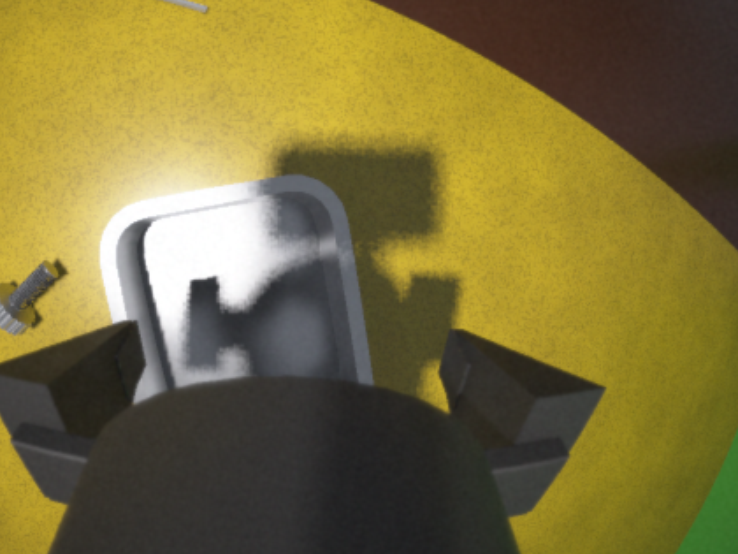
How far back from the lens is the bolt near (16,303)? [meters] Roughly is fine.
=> approximately 0.17 m
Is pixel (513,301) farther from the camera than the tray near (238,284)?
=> yes
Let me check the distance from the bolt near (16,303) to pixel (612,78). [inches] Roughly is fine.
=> approximately 65 in
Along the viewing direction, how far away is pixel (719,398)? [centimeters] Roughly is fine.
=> approximately 39 cm
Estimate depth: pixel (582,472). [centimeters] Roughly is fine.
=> approximately 32 cm
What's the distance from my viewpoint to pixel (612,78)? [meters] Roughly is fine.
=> approximately 1.23 m
